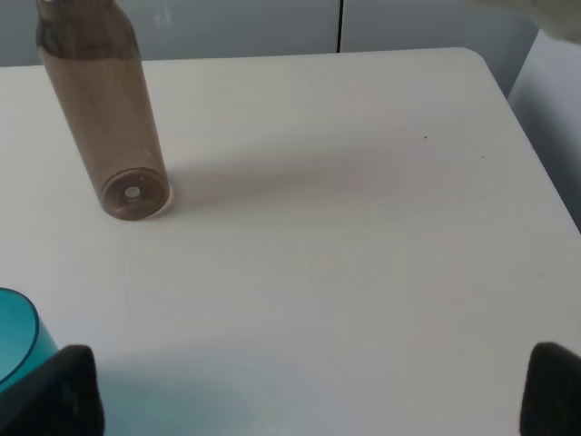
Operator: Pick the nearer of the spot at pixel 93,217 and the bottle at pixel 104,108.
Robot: The bottle at pixel 104,108.
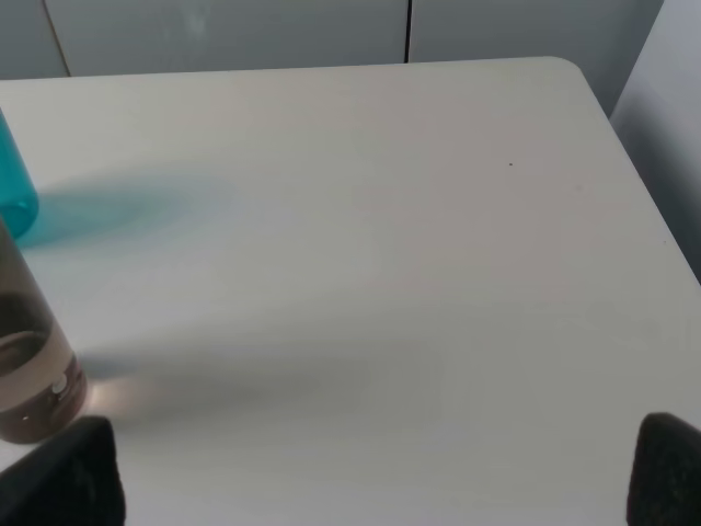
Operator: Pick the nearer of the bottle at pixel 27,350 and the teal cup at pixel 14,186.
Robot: The bottle.
